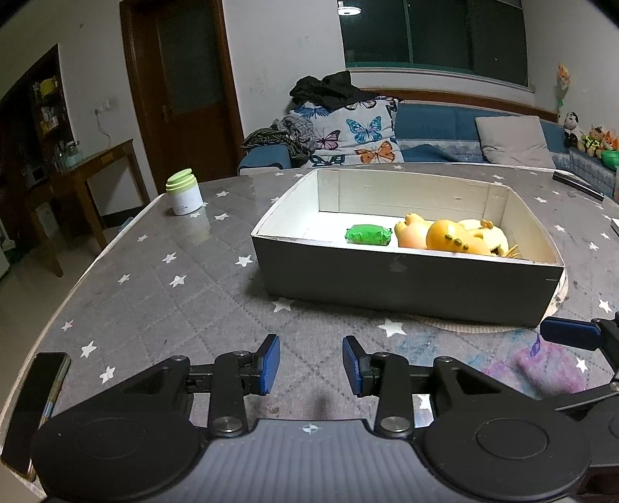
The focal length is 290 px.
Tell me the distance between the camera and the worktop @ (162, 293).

about 0.32 m

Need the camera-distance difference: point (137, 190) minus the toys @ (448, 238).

about 1.96 m

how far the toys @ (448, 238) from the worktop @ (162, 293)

about 0.31 m

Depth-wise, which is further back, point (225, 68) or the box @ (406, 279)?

point (225, 68)

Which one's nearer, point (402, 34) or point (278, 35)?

point (278, 35)

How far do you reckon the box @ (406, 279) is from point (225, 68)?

about 2.10 m

